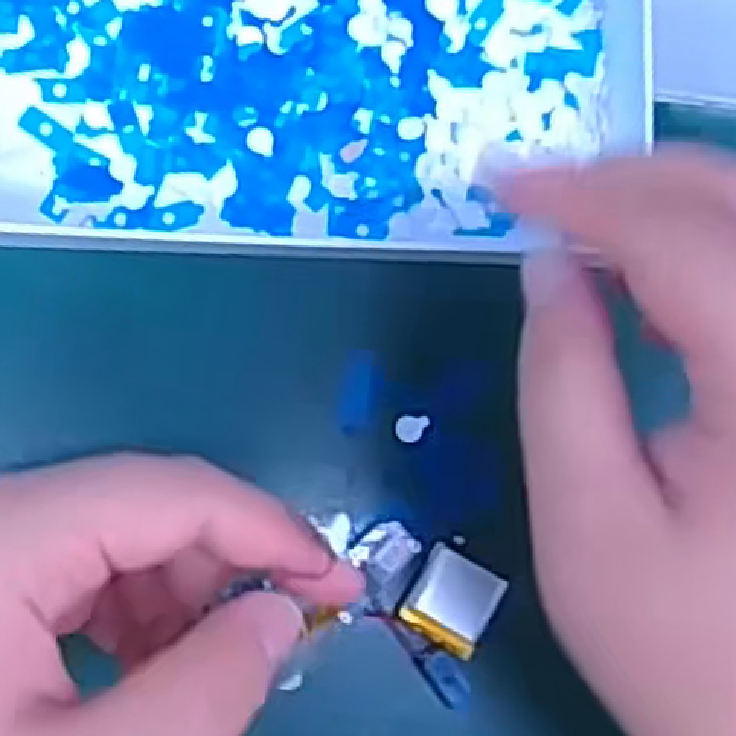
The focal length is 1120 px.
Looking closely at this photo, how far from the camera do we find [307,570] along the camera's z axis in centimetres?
21.6

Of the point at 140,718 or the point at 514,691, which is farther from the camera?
the point at 514,691

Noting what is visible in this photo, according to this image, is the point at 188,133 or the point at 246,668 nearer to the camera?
the point at 246,668

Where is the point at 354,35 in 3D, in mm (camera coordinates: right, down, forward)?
(-4, -90, 302)

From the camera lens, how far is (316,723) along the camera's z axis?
0.958ft

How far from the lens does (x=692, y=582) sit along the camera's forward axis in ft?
0.701

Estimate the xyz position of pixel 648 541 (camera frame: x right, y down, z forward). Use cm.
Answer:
(5.0, 3.1, 21.4)

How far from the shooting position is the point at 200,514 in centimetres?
20.8

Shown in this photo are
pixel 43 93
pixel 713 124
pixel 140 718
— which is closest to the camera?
pixel 140 718

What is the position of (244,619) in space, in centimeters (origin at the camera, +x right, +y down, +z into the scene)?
(-2.3, 4.7, 21.0)

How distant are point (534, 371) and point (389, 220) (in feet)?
0.282

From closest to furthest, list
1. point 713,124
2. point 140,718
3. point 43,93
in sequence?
1. point 140,718
2. point 43,93
3. point 713,124

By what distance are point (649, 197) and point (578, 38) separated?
107 mm

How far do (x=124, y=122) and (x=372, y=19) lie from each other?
0.073 metres

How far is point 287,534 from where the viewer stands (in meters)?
0.215

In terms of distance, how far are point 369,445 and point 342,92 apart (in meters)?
0.096

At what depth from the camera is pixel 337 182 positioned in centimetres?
30.2

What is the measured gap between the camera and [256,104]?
0.297 m

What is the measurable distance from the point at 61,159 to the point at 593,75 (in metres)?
0.147

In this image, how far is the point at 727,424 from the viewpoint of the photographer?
0.693 feet

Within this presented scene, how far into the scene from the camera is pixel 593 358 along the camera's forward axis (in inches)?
9.11

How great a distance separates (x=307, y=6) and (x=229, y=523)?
0.510ft

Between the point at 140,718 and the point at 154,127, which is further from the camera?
the point at 154,127
